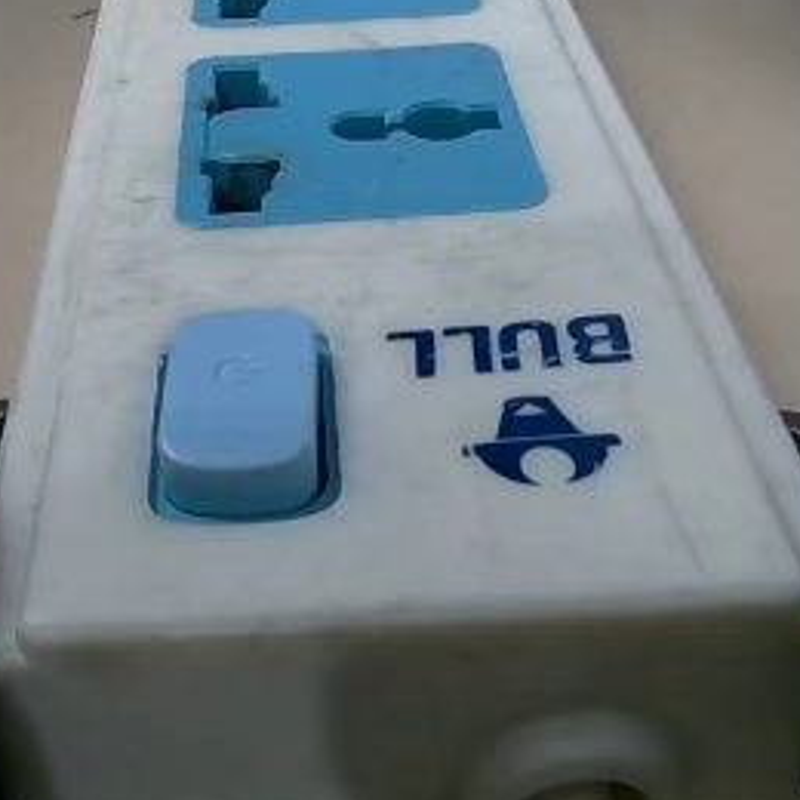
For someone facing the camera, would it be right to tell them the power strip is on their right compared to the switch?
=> No
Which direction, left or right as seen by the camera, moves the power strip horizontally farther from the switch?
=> Right
